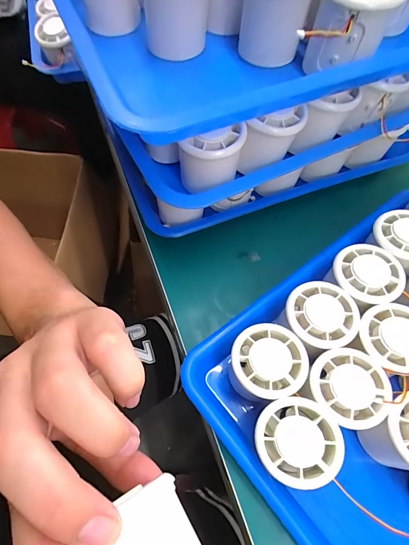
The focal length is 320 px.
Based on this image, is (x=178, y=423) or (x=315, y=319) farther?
(x=178, y=423)

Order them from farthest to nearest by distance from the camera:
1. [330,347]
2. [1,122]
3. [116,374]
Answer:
[1,122], [330,347], [116,374]

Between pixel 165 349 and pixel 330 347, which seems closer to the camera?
pixel 330 347

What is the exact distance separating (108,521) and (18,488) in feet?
0.10

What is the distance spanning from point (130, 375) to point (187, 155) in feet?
0.67

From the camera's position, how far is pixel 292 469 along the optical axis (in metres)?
0.21

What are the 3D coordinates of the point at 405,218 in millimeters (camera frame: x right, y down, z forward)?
(183, -47, 319)

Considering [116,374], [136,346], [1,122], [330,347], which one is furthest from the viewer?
[1,122]

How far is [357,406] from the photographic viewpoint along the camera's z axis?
0.23 m

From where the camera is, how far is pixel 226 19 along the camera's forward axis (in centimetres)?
31.6

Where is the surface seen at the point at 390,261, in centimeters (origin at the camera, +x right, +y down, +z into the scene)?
(15.9, -0.7, 29.6)

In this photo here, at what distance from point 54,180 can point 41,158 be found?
0.251 ft

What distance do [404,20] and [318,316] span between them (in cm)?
28.1

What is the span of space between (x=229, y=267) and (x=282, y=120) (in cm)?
14.2

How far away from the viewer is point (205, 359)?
280 mm

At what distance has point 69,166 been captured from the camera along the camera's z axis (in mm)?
857

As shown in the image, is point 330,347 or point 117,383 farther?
point 330,347

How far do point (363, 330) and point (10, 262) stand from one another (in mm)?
278

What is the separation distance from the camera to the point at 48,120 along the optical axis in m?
1.15

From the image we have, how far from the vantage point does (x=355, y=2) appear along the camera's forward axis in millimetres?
247

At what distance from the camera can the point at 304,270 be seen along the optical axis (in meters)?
0.32

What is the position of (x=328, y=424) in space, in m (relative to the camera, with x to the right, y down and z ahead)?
(0.085, 0.107, 0.223)

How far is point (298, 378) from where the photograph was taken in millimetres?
242
